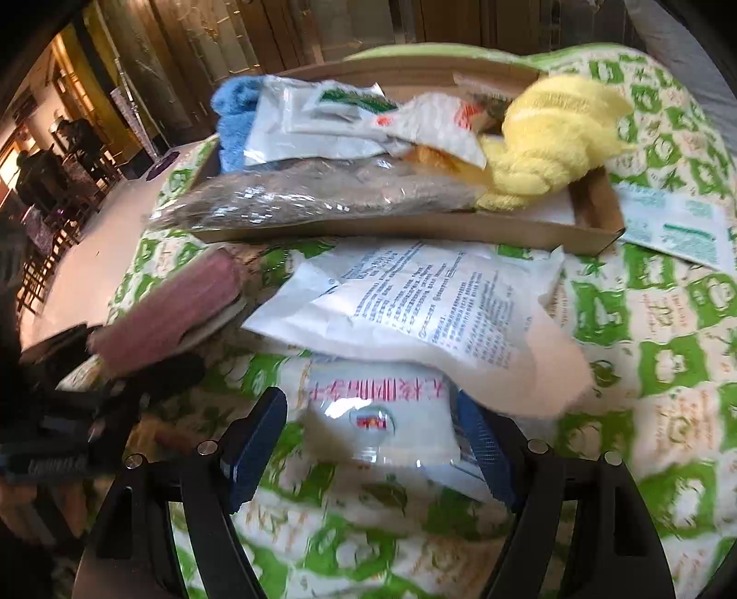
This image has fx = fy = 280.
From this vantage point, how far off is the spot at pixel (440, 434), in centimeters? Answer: 10.4
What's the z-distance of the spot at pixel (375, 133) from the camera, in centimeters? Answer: 15.5
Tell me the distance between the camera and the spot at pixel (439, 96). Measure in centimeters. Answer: 14.9
